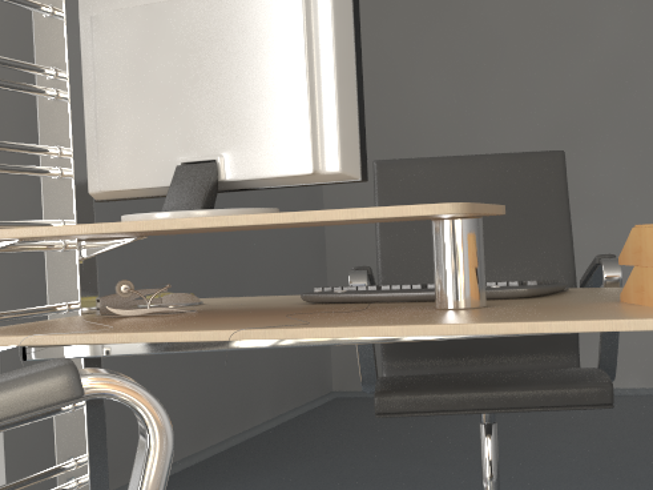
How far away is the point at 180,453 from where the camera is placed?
458 cm

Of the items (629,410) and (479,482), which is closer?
(479,482)

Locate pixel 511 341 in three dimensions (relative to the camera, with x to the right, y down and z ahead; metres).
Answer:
(0.45, 0.24, 2.87)

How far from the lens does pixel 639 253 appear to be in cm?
169

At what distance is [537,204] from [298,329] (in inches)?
57.2

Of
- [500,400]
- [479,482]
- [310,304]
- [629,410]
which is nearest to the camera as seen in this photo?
[310,304]

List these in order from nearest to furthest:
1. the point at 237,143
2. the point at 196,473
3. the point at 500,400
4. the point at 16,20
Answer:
the point at 237,143 < the point at 500,400 < the point at 16,20 < the point at 196,473

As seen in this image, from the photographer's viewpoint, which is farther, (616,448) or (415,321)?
(616,448)

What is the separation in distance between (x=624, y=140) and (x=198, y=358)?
8.22 feet

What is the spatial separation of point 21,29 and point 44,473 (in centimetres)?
191

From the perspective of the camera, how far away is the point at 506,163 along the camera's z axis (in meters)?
2.96

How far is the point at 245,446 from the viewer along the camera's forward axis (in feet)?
16.3

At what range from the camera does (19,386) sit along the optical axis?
2.10 ft

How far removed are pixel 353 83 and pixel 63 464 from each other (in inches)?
37.7

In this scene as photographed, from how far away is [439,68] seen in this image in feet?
20.3

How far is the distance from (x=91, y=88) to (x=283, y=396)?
3846mm

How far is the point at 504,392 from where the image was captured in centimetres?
238

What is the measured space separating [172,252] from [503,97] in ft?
7.45

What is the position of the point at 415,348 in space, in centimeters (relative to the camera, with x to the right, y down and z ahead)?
(22, 25, 289)

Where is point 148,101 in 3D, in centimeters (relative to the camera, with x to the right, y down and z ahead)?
(-28, -23, 189)

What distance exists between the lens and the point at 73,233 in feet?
5.58

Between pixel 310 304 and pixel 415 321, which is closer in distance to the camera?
pixel 415 321

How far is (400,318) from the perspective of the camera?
1666 mm
